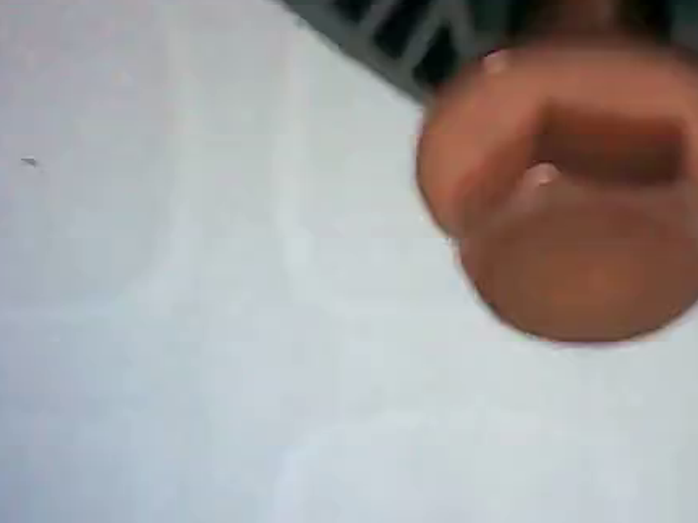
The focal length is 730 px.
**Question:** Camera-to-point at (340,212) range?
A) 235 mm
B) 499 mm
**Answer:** A

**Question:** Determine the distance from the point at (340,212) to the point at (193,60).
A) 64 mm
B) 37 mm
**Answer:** A

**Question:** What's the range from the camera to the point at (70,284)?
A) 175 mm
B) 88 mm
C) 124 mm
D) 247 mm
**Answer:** D

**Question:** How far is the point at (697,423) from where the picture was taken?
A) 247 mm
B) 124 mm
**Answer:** A

